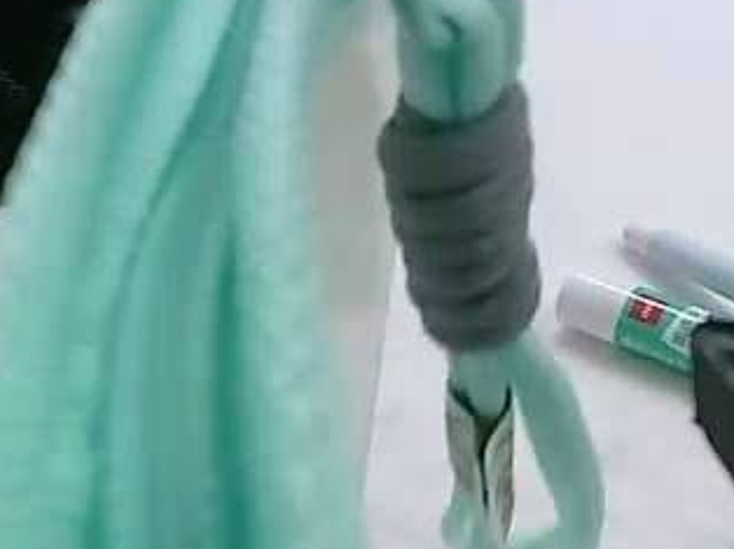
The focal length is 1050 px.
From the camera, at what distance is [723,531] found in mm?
263

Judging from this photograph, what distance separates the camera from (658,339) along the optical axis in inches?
11.79

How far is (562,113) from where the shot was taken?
39.1 centimetres

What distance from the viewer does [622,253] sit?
13.28 inches

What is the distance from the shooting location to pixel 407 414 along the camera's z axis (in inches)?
11.97

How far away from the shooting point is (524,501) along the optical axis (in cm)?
27.8

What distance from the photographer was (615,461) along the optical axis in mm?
282

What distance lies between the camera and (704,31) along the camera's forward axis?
0.413 metres

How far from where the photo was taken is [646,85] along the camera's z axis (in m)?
0.395
